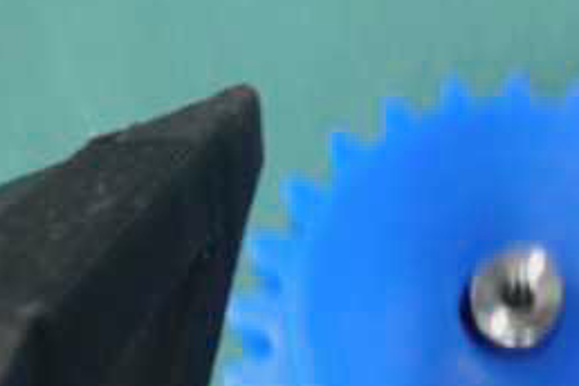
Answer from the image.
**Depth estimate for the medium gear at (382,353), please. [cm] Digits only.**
19

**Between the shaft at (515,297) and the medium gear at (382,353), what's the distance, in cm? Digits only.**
2

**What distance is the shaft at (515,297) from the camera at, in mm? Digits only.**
187

